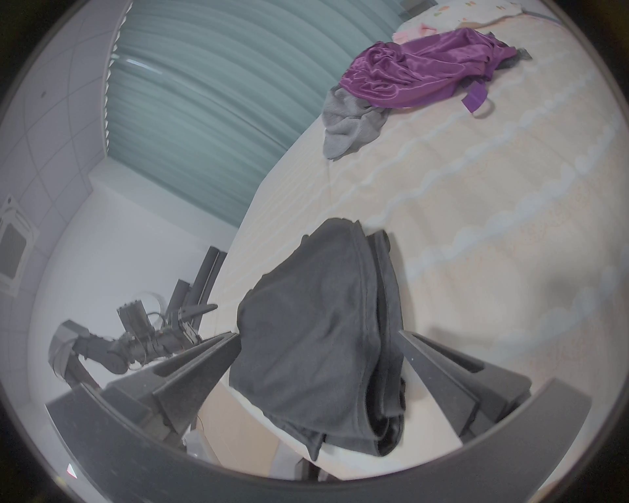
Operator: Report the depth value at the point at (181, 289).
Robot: 72.5 inches from the camera.
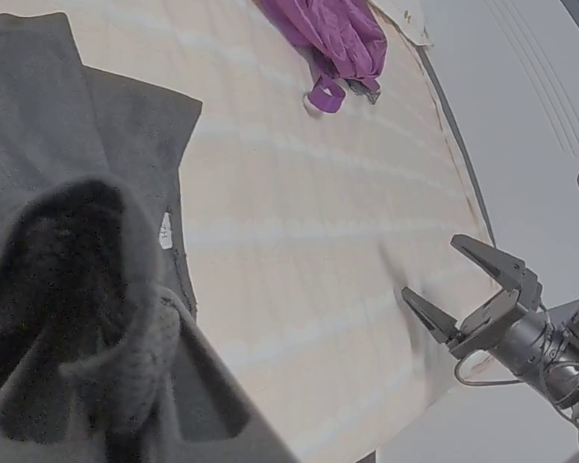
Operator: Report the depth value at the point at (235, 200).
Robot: 10.7 inches from the camera.
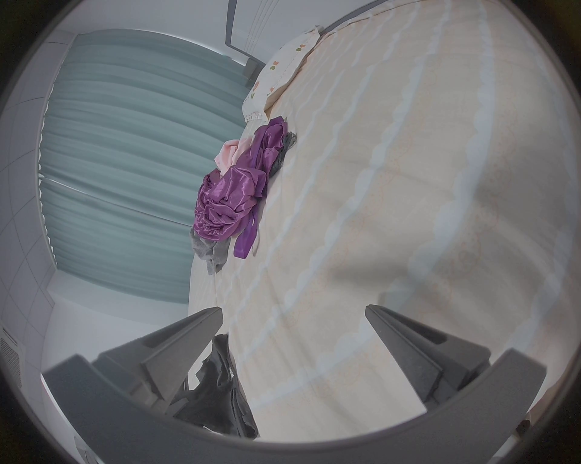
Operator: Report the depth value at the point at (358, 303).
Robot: 4.1 inches from the camera.
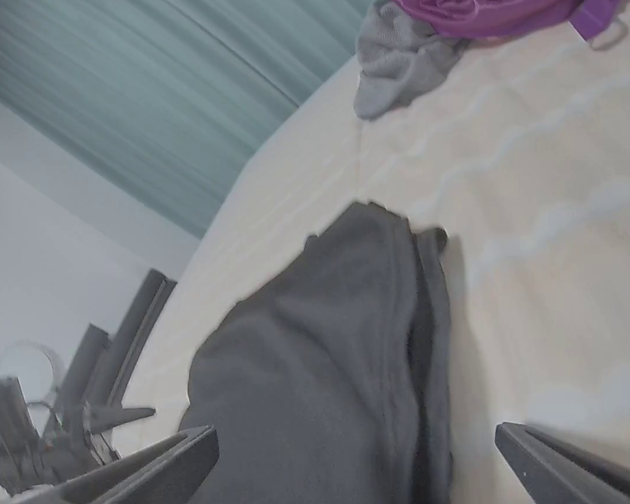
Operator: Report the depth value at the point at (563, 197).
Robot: 4.5 inches from the camera.
